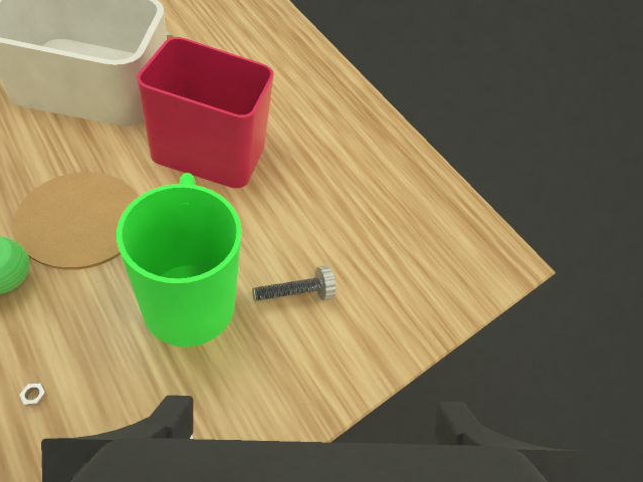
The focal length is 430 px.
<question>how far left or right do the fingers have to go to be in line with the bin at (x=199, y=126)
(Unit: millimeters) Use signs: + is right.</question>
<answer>-99</answer>
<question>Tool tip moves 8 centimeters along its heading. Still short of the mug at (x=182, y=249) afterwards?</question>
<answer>Yes.</answer>
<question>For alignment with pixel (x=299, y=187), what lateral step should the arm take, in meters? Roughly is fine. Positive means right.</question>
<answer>-0.02</answer>
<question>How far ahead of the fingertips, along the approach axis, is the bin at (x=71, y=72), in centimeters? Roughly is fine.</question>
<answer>25</answer>
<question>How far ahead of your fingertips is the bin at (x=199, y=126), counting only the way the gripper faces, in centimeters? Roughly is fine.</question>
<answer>22</answer>
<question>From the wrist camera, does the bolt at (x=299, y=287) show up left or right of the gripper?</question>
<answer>left</answer>
